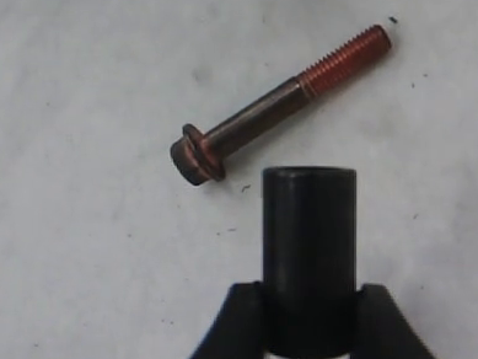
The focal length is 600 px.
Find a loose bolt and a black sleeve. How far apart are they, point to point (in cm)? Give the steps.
Loose bolt: at (280, 106), depth ≈ 18.5 cm
Black sleeve: at (309, 248), depth ≈ 11.2 cm
Gap across the image ≈ 3.5 cm
Depth gap = 18.5 - 11.2 = 7.3 cm
Straight-line distance = sqrt(gap across the image^2 + depth gap^2) = sqrt(3.5^2 + 7.3^2) = 8.1 cm
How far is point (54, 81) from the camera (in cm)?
22.0
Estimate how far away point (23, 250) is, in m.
0.211
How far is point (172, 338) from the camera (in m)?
0.189
